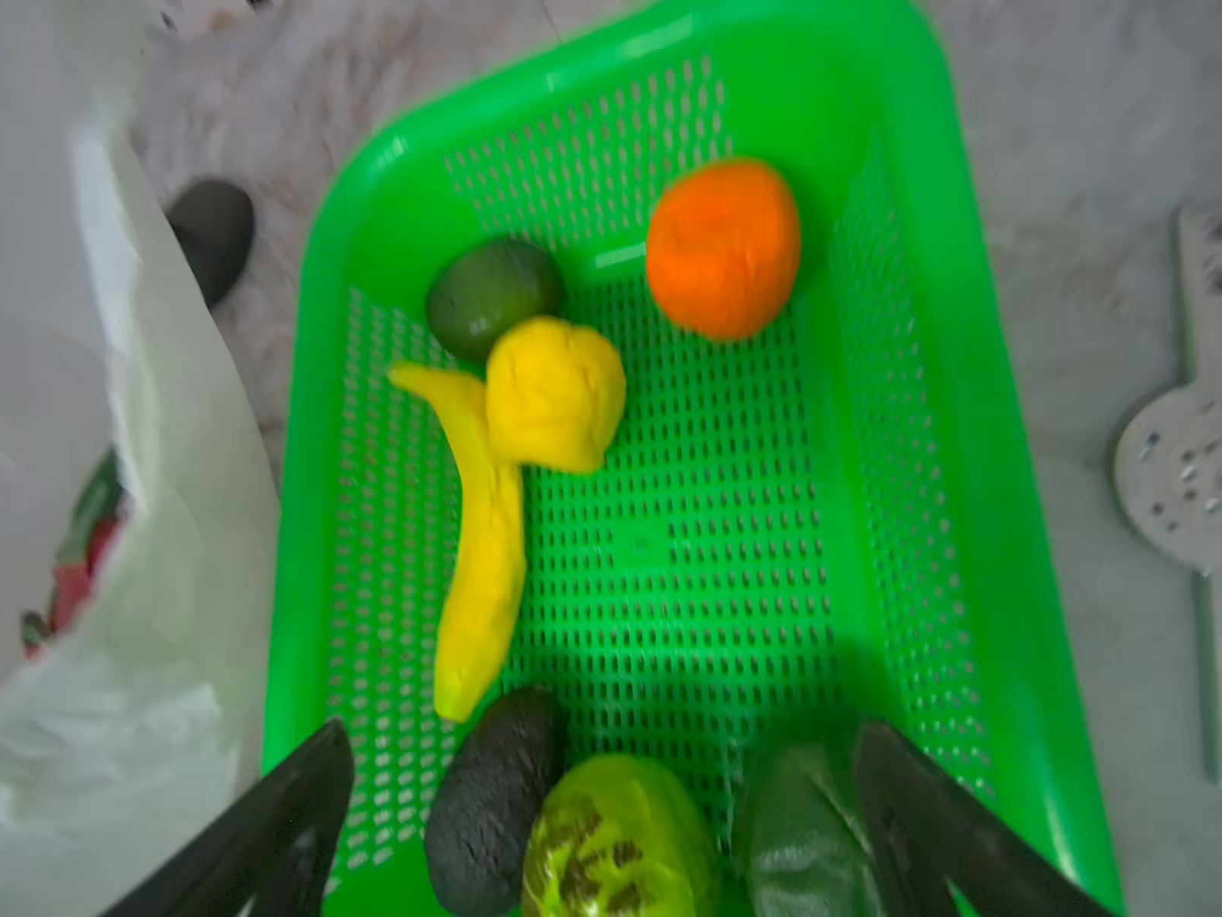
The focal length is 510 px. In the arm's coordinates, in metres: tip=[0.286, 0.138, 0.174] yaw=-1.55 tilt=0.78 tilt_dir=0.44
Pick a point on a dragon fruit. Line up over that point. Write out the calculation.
Dragon fruit: at (81, 556)
Spot straight below the gripper: (733, 654)
Gap right in the image ≈ -0.335 m
Gap up in the image ≈ 0.040 m
Image right, in the arm's axes = (cos(yaw), sin(yaw)) = (cos(-1.55), sin(-1.55)) = (0.021, -1.000)
Image up, in the arm's axes = (-sin(yaw), cos(yaw)) = (1.000, 0.021)
Move = gap right · image right + gap up · image up = -0.335 · (0.021, -1.000) + 0.040 · (1.000, 0.021) = (0.033, 0.336) m
New position = tip + move = (0.286, 0.138) + (0.033, 0.336) = (0.319, 0.474) m
Length of the move = √(0.033² + 0.336²) = 0.338 m
Already lined up (within 0.02 m)? 0.338 ≥ 0.02, so no
